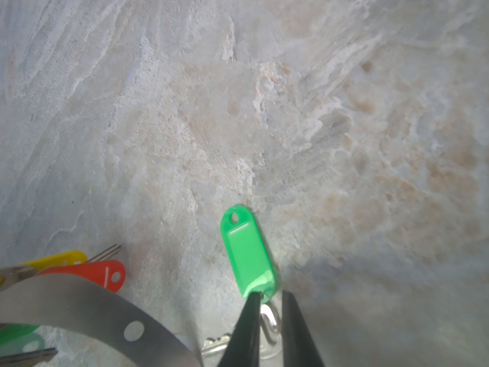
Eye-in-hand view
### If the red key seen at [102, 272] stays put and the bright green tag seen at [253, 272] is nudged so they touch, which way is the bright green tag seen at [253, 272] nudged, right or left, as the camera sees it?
left

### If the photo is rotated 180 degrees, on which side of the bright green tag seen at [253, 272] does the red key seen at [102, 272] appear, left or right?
right

